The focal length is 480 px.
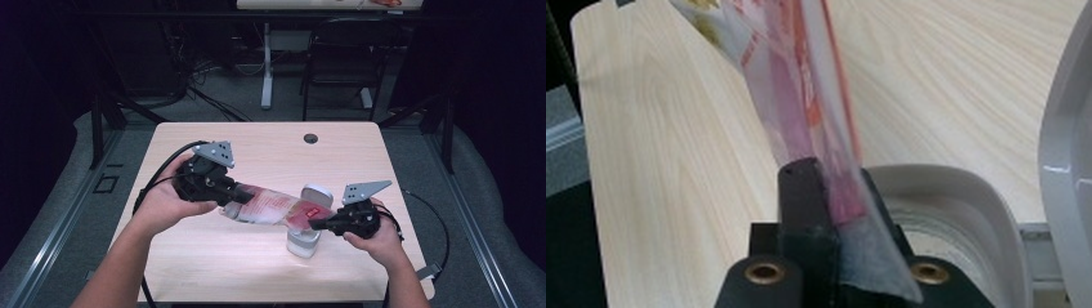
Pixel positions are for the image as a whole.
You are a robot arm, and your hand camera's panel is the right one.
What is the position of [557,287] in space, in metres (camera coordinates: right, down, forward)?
(-0.216, 0.110, 0.370)

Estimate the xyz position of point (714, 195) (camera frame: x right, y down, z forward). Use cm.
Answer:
(-7.0, 2.8, 31.1)

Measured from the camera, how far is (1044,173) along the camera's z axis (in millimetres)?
150

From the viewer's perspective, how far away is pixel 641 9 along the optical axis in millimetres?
495

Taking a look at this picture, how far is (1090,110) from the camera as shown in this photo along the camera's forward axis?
137mm

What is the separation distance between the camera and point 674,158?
34.0 centimetres

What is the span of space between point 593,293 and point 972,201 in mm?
331

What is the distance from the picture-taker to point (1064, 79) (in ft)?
0.457

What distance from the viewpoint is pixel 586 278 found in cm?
37.8

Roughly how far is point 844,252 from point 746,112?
28.6cm

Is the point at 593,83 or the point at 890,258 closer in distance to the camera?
the point at 890,258

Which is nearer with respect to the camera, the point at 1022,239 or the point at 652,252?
the point at 1022,239

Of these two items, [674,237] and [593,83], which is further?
[593,83]

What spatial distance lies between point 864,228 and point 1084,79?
0.302 feet

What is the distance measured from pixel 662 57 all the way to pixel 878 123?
220mm

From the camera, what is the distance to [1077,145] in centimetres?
14.3

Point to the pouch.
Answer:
(754, 5)

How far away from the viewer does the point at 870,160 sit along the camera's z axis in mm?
310
